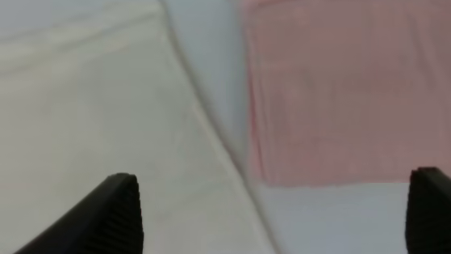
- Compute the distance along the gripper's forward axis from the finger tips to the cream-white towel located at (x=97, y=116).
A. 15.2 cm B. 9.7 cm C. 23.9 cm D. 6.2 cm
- A. 15.2 cm
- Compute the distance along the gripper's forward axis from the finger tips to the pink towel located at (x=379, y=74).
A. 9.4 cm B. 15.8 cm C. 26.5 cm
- B. 15.8 cm
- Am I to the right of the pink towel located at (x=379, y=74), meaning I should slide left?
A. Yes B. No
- B. No
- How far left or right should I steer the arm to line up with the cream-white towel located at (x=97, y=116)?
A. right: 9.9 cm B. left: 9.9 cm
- B. left: 9.9 cm
